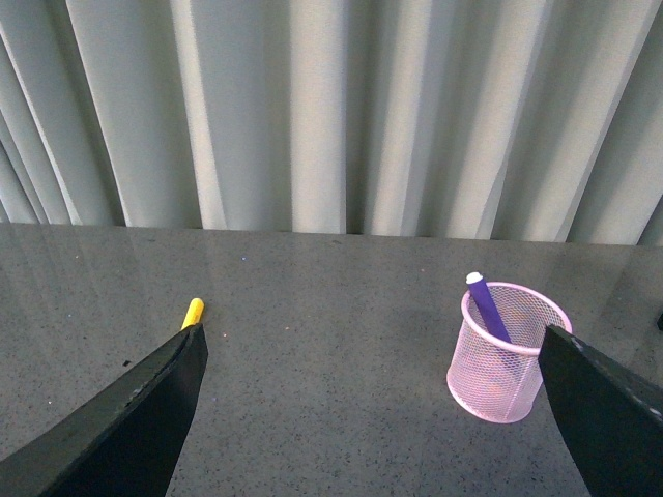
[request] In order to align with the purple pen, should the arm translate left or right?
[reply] right
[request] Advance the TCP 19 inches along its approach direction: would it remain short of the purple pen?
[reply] No
